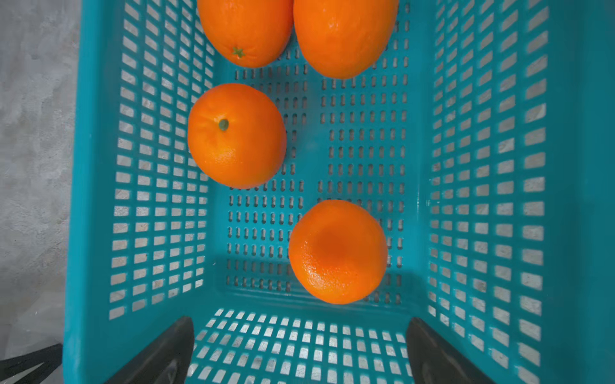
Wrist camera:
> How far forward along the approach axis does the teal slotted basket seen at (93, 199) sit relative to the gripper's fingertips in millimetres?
53 millimetres
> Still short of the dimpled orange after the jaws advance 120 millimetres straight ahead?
Nope
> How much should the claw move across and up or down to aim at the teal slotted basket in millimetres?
Left: 125 millimetres and up: 31 millimetres
